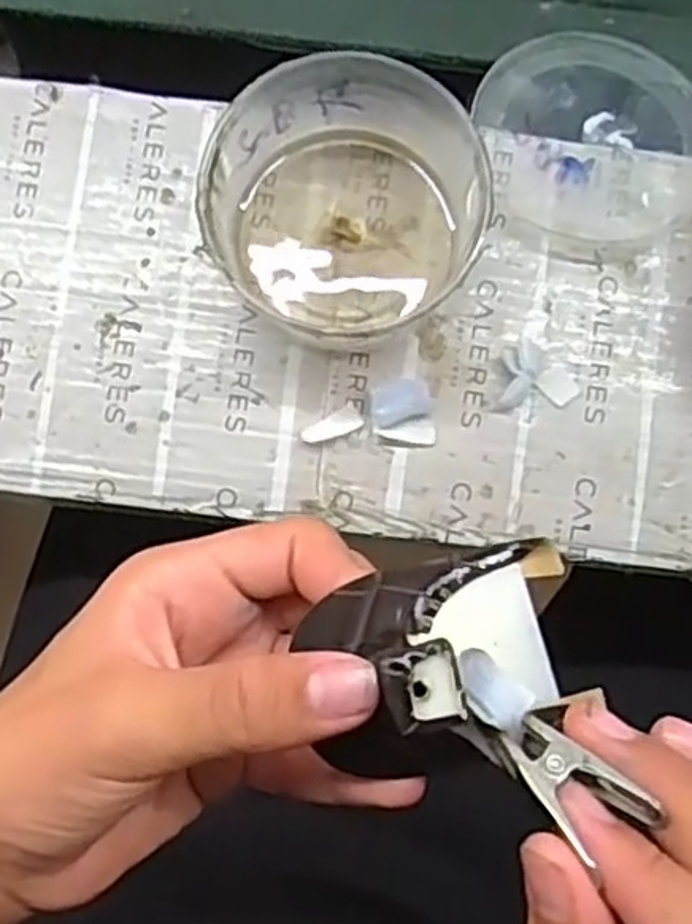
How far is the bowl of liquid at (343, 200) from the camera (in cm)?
41.0
